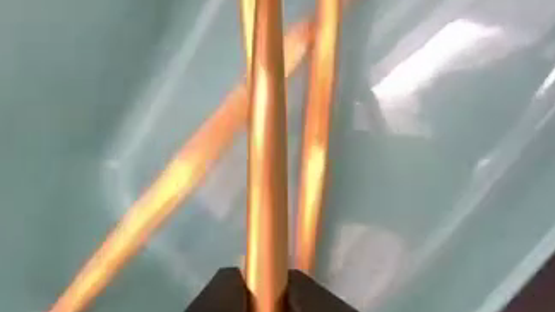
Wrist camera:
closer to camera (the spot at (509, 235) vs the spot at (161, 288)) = spot at (509, 235)
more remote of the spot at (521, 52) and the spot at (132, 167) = spot at (132, 167)
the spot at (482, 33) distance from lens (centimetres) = 16.9
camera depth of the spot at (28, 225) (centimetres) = 16.1
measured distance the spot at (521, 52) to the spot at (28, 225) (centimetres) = 15.2
